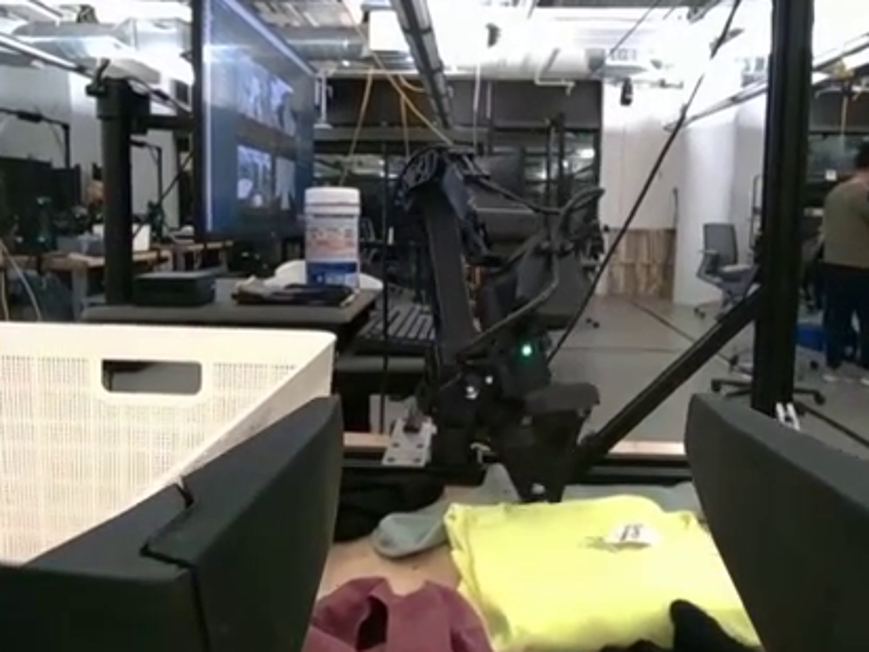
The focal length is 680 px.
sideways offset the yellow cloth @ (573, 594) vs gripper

8.3 cm to the right

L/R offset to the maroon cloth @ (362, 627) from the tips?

6.8 cm to the left

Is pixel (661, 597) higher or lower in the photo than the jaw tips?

Lower

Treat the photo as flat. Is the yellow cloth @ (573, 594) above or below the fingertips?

Below

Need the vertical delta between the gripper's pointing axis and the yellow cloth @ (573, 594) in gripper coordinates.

32.2 cm down

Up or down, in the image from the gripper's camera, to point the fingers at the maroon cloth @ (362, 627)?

Down

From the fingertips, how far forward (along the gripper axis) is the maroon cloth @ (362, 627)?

26.3 cm

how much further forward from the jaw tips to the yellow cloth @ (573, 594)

30.2 cm

